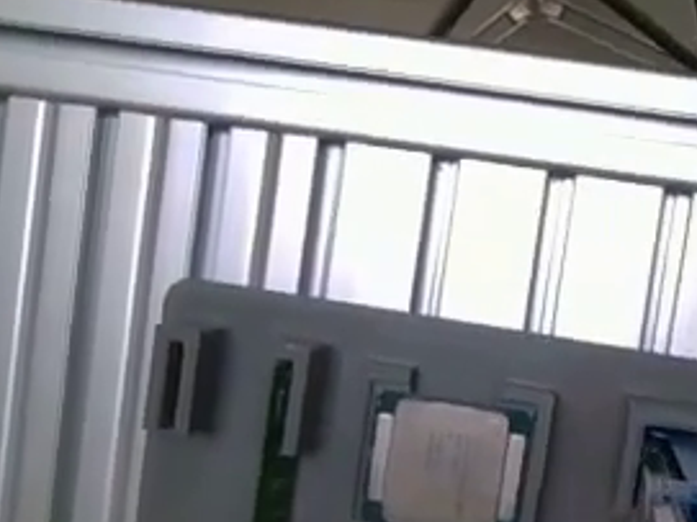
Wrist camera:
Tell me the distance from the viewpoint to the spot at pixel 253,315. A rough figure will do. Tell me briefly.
Maybe 14 inches.
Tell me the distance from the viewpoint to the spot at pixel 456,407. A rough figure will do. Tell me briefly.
Maybe 13 inches.
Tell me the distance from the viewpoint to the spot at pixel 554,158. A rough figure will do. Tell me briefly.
Maybe 13 inches.
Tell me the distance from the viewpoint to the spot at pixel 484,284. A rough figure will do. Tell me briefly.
Maybe 13 inches.
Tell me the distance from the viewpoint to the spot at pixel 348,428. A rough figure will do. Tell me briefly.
Maybe 13 inches.
